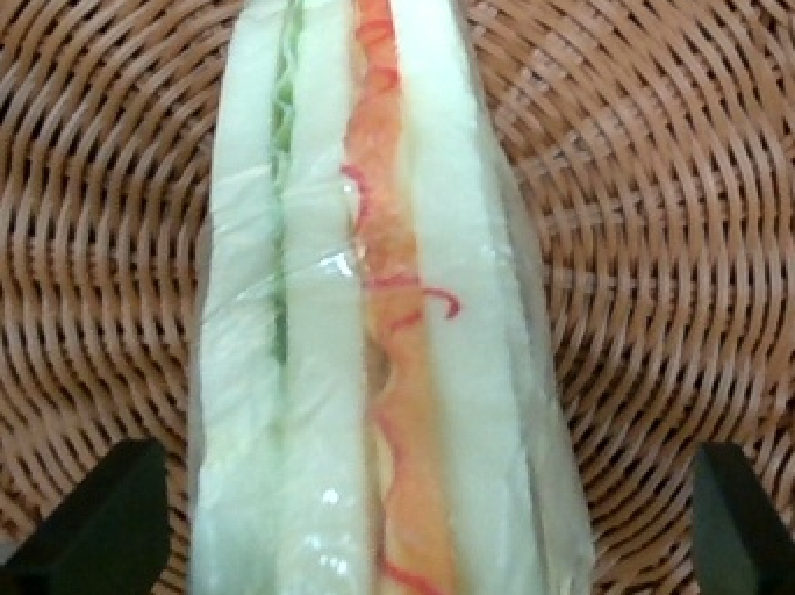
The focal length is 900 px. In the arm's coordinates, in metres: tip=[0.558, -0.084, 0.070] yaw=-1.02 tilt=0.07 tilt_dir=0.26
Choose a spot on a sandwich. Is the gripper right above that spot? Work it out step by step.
Sandwich: pixel (387, 366)
Going straight down, the gripper lands at: (436, 458)
Gap right in the image ≈ -0.005 m
Gap up in the image ≈ 0.028 m
Image right, in the arm's axes = (cos(yaw), sin(yaw)) = (cos(-1.02), sin(-1.02)) = (0.523, -0.852)
Image up, in the arm's axes = (-sin(yaw), cos(yaw)) = (0.852, 0.523)
Move = gap right * image right + gap up * image up = -0.005 * (0.523, -0.852) + 0.028 * (0.852, 0.523) = (0.021, 0.019) m
New position = tip + move = (0.558, -0.084) + (0.021, 0.019) = (0.579, -0.065) m
Distance to move = sqrt(0.021^2 + 0.019^2) = 0.028 m
Lined up (within 0.02 m)? 0.028 >= 0.02, so no
